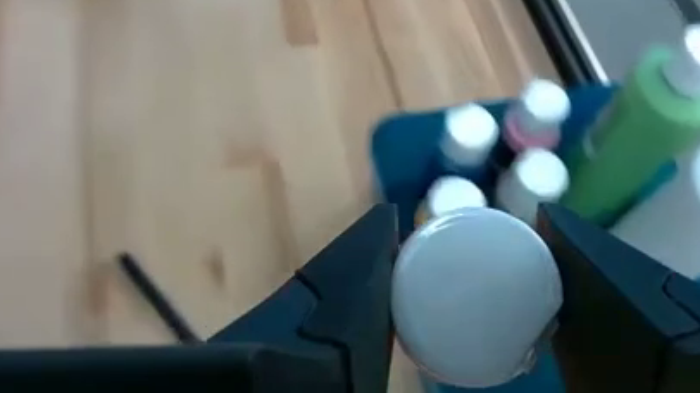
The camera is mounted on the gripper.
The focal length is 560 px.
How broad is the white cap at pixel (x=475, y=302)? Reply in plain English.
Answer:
Side to side, the width of the white cap at pixel (x=475, y=302) is about 0.025 meters.
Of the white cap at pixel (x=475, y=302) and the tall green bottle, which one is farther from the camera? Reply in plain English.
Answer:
Given the tall green bottle and the white cap at pixel (x=475, y=302), the farther one from the lens is the tall green bottle.
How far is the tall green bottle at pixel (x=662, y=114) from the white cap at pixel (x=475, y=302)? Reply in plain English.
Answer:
The tall green bottle at pixel (x=662, y=114) and the white cap at pixel (x=475, y=302) are 0.221 meters apart.
